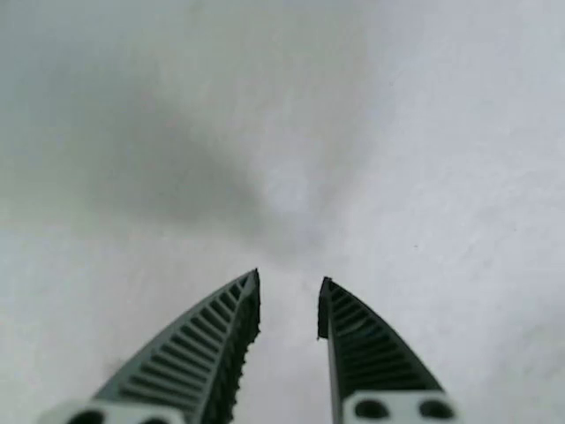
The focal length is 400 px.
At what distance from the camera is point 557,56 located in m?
0.118

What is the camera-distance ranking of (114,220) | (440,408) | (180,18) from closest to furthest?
(440,408), (180,18), (114,220)

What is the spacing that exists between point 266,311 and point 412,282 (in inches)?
2.11

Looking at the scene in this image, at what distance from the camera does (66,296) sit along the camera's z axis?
0.146 meters

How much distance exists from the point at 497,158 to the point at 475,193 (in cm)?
1.3

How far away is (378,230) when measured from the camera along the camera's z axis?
13.7cm

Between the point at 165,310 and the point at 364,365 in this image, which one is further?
the point at 165,310

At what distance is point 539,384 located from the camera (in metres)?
0.163

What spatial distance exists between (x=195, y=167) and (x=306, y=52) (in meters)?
0.049

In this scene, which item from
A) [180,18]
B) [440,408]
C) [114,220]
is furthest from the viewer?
[114,220]

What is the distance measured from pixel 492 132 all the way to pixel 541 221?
38mm

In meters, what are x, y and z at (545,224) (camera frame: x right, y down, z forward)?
(0.093, 0.006, 0.138)

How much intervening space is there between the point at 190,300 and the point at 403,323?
79mm

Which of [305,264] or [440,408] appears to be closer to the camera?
[440,408]

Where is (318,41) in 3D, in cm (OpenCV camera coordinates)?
(1.3, -4.8, 11.7)

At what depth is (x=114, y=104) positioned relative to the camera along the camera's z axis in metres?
0.123

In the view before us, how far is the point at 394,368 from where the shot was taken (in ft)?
0.288

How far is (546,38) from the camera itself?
0.383 feet

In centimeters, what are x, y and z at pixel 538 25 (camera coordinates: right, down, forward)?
(7.6, -5.2, 11.5)

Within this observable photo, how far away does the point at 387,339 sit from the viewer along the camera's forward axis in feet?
0.317

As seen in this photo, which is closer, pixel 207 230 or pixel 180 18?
pixel 180 18

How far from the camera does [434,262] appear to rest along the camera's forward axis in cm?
14.1

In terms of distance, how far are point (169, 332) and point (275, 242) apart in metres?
0.053
